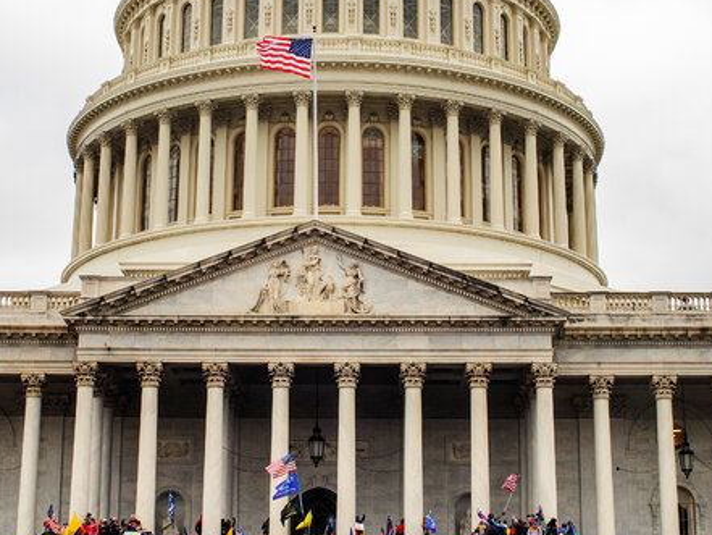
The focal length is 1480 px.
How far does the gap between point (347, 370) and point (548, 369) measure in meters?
6.11

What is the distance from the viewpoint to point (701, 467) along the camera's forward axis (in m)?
49.7

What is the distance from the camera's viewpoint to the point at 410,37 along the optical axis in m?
63.4

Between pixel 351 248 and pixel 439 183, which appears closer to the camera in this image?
pixel 351 248

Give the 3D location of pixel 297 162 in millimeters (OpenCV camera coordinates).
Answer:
(-2304, -4159, 58610)

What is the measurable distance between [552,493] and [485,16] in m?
27.9

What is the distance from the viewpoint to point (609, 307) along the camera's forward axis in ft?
156

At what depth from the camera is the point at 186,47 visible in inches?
2558

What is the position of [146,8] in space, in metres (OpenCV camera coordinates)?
(-9.61, -11.83, 67.80)

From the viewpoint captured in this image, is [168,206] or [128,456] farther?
[168,206]

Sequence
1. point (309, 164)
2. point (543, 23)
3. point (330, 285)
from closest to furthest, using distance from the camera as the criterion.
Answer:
1. point (330, 285)
2. point (309, 164)
3. point (543, 23)

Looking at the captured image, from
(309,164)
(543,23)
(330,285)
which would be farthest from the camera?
(543,23)

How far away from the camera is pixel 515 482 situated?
47.9m

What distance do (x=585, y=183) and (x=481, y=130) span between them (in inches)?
272

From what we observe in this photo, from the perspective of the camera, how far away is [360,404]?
5057cm

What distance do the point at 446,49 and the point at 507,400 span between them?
1813 cm

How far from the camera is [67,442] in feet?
162

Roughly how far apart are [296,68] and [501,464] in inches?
635

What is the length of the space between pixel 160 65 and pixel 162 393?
18.7 metres

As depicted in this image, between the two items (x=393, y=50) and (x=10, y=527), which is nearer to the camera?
(x=10, y=527)

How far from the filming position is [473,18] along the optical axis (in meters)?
65.2

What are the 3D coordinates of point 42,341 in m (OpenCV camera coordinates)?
(-10.04, 2.38, 47.22)

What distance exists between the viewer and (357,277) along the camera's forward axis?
4566 centimetres
